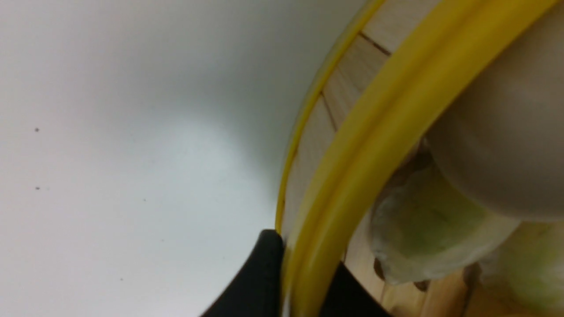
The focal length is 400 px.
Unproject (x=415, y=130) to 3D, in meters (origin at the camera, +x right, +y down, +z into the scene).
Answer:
(0.021, -0.005, 0.062)

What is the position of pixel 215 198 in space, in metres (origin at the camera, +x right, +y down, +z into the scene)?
(-0.023, 0.012, 0.133)

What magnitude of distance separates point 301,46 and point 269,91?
1.6 centimetres

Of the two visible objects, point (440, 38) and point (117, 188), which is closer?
point (440, 38)

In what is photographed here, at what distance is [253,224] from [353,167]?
0.08m

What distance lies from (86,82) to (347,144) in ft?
0.28

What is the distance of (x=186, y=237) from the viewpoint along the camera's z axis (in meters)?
0.14

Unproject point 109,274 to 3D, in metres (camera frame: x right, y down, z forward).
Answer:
(-0.064, 0.041, 0.146)

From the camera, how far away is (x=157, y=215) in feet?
0.45

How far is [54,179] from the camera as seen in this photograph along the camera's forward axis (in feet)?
0.42

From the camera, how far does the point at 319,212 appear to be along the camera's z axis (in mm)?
71

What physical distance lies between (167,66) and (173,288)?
0.08 meters

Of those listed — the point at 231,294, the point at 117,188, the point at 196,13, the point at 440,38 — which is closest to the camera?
the point at 440,38

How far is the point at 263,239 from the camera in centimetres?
10.9

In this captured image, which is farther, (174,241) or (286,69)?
(174,241)

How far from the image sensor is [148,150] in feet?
0.41

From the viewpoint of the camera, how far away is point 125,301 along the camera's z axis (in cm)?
15.2

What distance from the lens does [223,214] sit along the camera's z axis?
0.446 feet

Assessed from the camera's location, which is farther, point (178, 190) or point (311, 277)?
point (178, 190)

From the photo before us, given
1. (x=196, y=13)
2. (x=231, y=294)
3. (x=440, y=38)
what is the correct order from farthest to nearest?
(x=196, y=13), (x=231, y=294), (x=440, y=38)

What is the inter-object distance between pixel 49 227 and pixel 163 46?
7.6 centimetres

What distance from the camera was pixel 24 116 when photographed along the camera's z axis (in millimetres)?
121
